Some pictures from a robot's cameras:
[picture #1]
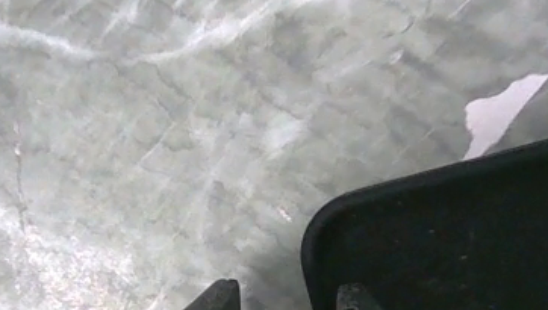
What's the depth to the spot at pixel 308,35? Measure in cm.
15.4 centimeters
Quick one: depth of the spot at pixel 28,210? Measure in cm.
16.4 centimeters
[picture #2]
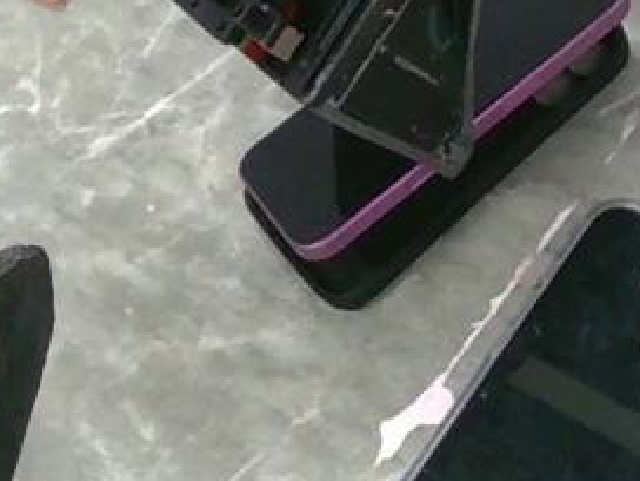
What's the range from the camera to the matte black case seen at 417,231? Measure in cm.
37.1 centimeters
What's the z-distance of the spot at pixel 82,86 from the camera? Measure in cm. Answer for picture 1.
16.1 centimeters
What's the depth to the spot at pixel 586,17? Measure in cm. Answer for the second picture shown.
34.4 centimeters
